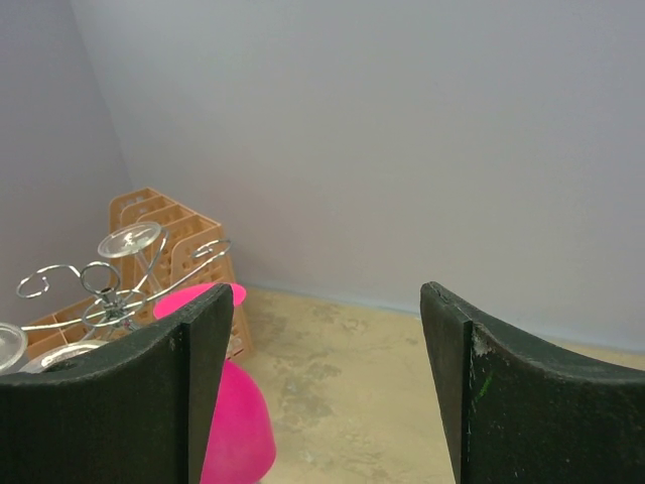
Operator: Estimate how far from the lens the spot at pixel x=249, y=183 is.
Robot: approximately 84.4 cm
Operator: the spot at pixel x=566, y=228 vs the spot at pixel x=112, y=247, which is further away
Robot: the spot at pixel x=566, y=228
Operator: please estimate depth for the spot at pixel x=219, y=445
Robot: approximately 31.9 cm
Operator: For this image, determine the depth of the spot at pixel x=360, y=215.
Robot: approximately 77.4 cm
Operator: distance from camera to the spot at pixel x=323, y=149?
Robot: approximately 73.9 cm
